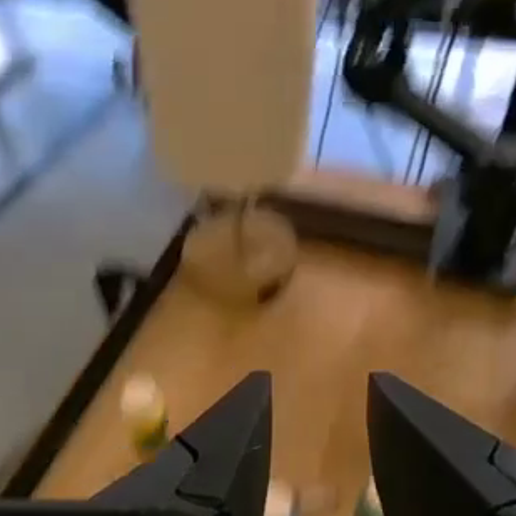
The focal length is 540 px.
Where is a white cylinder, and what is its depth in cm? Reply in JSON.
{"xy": [226, 44], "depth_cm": 40.7}
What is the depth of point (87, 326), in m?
1.72
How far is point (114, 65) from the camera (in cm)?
288.7
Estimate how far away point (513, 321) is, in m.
0.62
